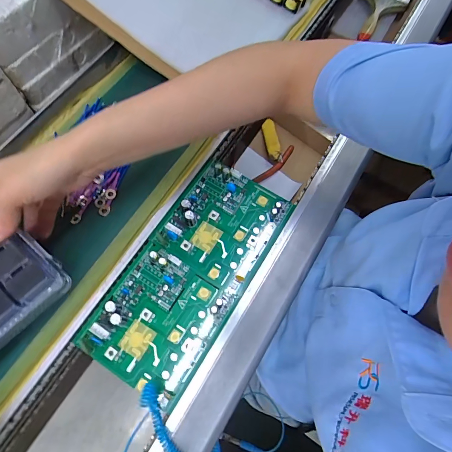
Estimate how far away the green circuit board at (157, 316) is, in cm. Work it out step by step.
Opposite edges: (214, 265), (129, 385)
Physical size ≈ 15.1 cm
Size in pixels = √((214 − 129)² + (385 − 265)²) = 147 px
Focal length ≈ 320 px
Depth = focal length × physical size ÷ size in pixels = 320 × 15.1 ÷ 147 = 32.9 cm
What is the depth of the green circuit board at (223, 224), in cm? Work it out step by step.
Opposite edges: (256, 183), (198, 275)
Physical size ≈ 12.6 cm
Size in pixels = √((256 − 198)² + (275 − 183)²) = 109 px
Depth = focal length × physical size ÷ size in pixels = 320 × 12.6 ÷ 109 = 37.0 cm
